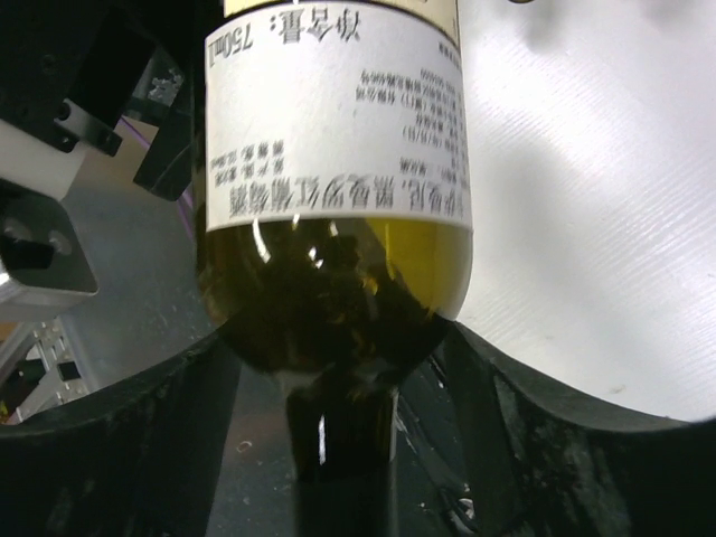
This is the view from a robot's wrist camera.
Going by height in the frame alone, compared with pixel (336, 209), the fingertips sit lower.
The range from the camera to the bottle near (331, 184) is 8.7 cm.
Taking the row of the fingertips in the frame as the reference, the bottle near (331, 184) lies above it.
